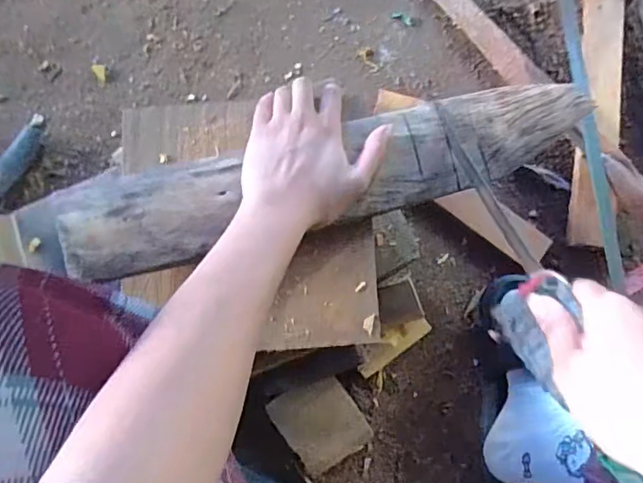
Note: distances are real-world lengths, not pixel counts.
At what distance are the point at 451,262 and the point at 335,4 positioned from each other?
40.9cm

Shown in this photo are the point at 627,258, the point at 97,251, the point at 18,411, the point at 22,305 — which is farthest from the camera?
the point at 627,258

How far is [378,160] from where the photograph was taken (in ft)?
1.345

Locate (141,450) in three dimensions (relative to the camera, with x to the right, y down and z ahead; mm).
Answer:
(-68, 79, 193)

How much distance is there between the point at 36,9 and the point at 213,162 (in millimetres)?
544

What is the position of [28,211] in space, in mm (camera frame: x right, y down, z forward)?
(-312, -32, 541)

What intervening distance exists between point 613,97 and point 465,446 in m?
0.496

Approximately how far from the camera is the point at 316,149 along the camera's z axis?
388mm

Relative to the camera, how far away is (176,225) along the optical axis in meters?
0.395

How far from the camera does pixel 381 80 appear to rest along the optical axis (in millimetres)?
718

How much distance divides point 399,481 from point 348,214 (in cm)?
39.2

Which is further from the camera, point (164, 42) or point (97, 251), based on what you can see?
point (164, 42)

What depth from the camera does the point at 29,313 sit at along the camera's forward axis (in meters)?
0.240

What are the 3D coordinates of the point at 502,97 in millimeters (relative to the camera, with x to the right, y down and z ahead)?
(154, -122, 430)

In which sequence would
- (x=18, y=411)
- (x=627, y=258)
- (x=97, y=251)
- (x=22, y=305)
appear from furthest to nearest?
(x=627, y=258), (x=97, y=251), (x=22, y=305), (x=18, y=411)

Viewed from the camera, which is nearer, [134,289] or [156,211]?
[156,211]

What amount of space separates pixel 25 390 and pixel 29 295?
0.048 m

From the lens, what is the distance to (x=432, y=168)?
42.0 cm

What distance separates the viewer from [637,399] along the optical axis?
0.216m

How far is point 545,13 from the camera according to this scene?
73.9 centimetres

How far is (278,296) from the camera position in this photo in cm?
43.4

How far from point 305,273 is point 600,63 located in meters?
0.546

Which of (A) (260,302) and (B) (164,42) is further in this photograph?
(B) (164,42)
